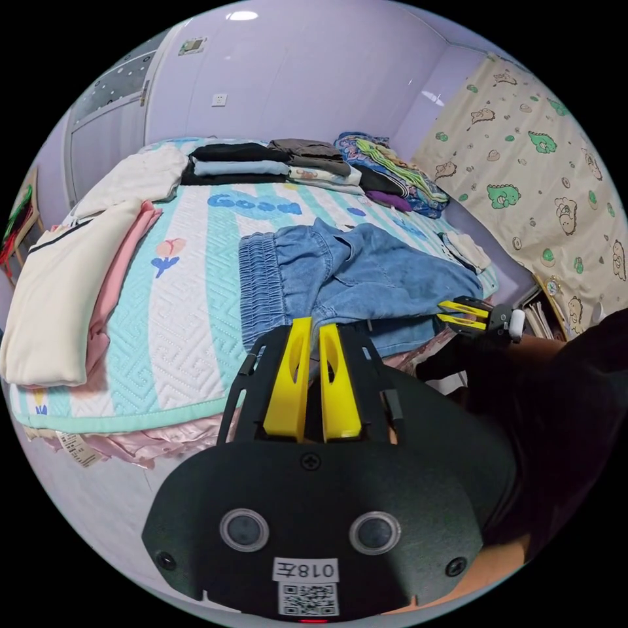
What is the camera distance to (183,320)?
0.200 metres

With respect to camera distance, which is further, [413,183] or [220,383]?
[413,183]

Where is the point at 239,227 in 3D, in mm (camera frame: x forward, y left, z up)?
(354, 170, 202)

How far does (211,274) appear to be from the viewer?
255 millimetres

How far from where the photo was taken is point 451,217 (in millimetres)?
1201

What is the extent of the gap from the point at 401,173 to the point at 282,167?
994 mm

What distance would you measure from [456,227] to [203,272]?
1815mm

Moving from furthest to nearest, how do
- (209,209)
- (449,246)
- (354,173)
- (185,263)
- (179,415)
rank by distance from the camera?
(449,246) > (354,173) > (209,209) > (185,263) > (179,415)

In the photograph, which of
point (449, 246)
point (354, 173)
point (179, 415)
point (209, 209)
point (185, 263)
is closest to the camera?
point (179, 415)

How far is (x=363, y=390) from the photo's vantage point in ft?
0.248

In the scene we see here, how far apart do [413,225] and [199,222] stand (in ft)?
3.438

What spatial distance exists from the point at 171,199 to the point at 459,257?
137.6cm

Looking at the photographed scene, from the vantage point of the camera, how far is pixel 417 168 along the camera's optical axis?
1114 mm

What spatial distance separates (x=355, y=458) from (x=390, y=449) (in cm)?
1.2

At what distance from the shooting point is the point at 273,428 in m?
0.063

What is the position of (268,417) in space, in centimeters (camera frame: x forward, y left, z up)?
(6.7, 1.9, -3.9)

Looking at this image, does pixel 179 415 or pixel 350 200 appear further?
pixel 350 200

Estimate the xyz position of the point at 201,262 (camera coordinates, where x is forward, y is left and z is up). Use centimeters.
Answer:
(26.1, 19.0, 9.5)

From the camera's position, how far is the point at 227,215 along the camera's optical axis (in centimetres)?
36.9

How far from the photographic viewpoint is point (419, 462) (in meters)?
0.043

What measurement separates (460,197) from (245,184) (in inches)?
60.54

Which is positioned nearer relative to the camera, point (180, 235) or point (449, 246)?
point (180, 235)

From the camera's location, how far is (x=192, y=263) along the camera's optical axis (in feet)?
0.832
